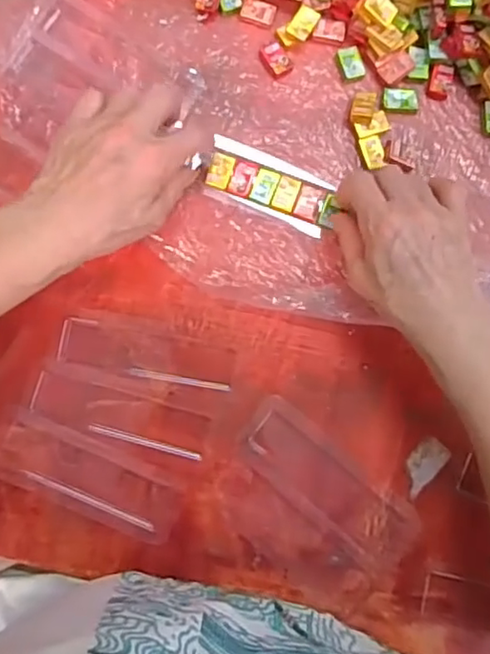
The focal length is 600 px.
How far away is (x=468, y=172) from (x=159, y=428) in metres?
0.306

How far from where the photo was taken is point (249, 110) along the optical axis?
0.454m

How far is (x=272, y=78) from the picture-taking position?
0.456 metres

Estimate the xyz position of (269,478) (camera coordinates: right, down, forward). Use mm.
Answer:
(17, 105, 439)

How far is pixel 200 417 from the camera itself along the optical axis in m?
0.435

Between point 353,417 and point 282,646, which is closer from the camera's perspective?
point 282,646

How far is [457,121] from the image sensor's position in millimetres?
466

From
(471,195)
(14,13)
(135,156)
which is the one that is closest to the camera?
(135,156)

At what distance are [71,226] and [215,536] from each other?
0.774ft

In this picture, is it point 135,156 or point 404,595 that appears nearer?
point 135,156

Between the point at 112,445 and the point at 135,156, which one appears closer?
the point at 135,156

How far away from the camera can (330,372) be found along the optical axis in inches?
17.63

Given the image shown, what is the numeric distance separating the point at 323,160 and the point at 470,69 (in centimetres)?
13.5

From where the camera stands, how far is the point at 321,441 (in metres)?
0.441

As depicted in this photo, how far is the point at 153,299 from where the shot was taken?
0.439m

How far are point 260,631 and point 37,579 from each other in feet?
0.564

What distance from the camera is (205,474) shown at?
17.14 inches

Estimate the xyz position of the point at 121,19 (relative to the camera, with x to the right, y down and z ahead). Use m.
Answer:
(-0.096, -0.240, 0.449)

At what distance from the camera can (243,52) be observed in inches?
17.90

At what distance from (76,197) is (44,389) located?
14.6 centimetres

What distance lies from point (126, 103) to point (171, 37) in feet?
0.397

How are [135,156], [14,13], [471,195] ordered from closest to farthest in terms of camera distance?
[135,156]
[14,13]
[471,195]

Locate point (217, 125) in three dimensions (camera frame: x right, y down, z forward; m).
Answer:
(-0.021, -0.155, 0.449)
